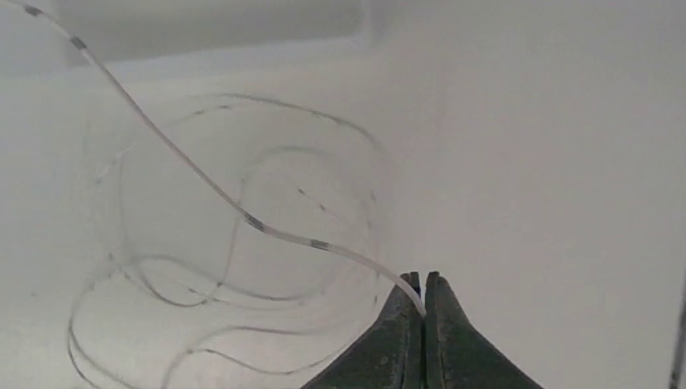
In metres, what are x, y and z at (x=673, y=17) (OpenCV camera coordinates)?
(0.182, -0.098, 0.297)

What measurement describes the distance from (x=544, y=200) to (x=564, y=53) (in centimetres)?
8.2

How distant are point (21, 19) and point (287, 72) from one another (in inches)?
5.70

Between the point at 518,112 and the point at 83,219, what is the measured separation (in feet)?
0.825

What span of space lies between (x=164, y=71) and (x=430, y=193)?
0.525 ft

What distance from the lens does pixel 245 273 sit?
1.107 ft

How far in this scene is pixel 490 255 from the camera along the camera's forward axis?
32.0cm

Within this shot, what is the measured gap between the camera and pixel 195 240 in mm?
339

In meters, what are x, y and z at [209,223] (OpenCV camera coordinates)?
(-0.073, 0.017, 0.338)

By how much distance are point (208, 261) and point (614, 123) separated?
243mm

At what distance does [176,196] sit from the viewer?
0.339 m

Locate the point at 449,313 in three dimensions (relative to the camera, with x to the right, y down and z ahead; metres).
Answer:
(0.021, 0.024, 0.111)

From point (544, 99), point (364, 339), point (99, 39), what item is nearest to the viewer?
point (364, 339)

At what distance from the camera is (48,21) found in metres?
0.339

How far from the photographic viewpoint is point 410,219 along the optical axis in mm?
324

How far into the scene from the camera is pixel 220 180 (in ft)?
1.098

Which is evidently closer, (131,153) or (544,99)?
(544,99)

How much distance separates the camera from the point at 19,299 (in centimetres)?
35.4

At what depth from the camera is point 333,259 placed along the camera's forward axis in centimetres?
33.1

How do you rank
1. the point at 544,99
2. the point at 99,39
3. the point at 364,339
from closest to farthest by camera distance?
1. the point at 364,339
2. the point at 544,99
3. the point at 99,39

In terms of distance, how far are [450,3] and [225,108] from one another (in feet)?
0.446

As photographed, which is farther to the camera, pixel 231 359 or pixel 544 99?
pixel 231 359

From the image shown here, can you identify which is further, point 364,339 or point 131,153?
point 131,153
